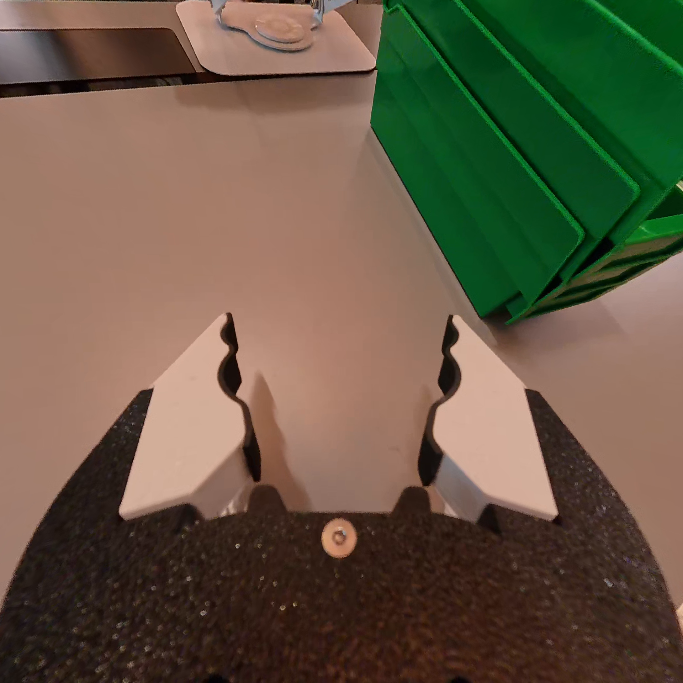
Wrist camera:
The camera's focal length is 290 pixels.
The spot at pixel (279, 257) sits 24 cm from the camera.
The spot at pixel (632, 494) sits 20 cm from the camera.
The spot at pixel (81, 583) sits 5 cm from the camera.
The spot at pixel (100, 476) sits 6 cm from the camera.
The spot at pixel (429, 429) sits 7 cm from the camera.
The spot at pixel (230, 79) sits 32 cm from the camera.
